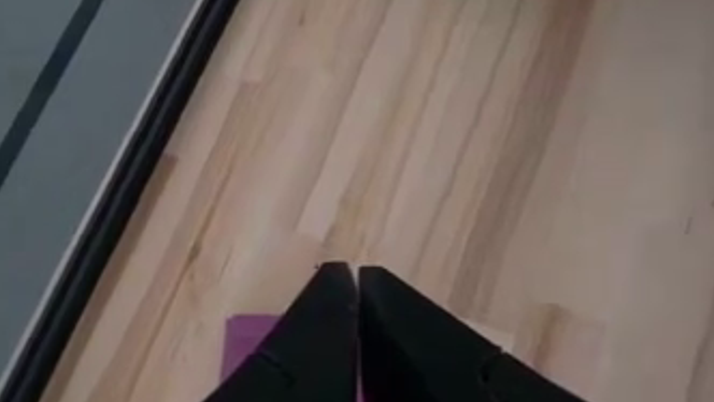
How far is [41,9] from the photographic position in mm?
1885

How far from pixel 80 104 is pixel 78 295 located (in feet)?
4.436

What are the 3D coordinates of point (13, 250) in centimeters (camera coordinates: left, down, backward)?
(81.7, 11.8, -158.6)

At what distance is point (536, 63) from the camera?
49.7 centimetres

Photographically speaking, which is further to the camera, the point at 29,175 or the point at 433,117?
the point at 29,175

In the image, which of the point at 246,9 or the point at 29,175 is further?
the point at 29,175

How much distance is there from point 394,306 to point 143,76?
5.696ft

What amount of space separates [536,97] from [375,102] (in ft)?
0.369

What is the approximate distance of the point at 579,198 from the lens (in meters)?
0.454

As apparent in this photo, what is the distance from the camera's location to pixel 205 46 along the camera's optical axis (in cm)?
56.3

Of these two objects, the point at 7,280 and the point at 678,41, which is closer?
the point at 678,41

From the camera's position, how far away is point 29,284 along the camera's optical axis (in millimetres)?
1541

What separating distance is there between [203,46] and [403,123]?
0.604 ft

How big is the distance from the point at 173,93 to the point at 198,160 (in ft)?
0.202

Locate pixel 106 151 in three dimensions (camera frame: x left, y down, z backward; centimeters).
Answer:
(60.9, -12.0, -163.6)

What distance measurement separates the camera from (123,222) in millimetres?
522

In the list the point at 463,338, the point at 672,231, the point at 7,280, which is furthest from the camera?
the point at 7,280

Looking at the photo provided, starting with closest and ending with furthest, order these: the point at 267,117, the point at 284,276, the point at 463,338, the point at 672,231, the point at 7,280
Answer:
the point at 463,338 → the point at 672,231 → the point at 284,276 → the point at 267,117 → the point at 7,280

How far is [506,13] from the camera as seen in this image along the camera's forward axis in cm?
51.8

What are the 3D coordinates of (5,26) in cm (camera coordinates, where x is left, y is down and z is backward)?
(100.8, -50.0, -188.7)

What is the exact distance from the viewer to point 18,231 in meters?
1.602

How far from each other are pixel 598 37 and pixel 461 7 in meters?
0.100

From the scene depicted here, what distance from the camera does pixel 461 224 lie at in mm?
465
